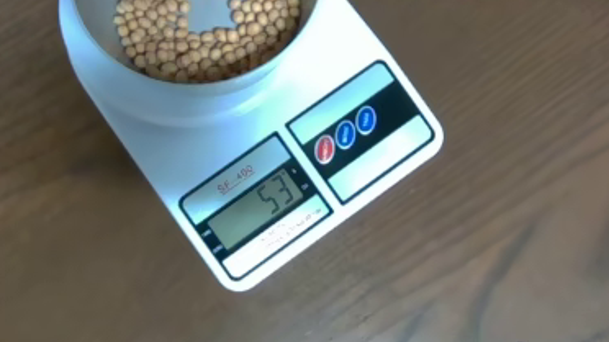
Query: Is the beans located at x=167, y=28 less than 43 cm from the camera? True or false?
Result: true
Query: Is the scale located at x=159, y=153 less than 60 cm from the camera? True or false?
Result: true
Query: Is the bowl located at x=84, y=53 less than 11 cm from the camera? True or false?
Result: false
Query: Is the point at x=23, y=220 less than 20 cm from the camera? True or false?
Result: false
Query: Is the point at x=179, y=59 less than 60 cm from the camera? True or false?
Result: true
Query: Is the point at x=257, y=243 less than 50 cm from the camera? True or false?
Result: true
